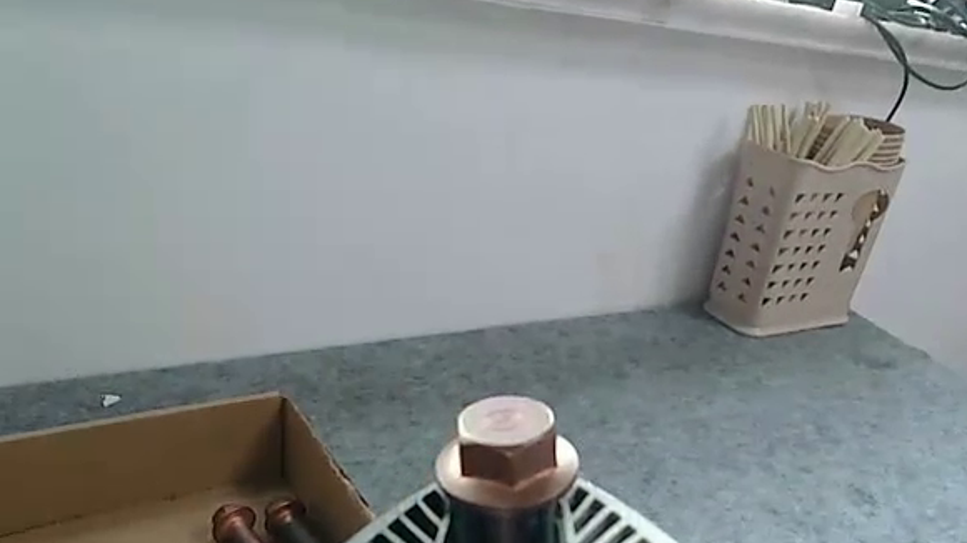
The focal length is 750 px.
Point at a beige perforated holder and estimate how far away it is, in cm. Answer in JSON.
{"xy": [806, 220], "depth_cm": 62.8}
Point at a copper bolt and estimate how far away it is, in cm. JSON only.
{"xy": [235, 520], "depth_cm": 34.9}
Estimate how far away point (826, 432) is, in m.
0.541
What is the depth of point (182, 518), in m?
0.365
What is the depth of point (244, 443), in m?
0.385
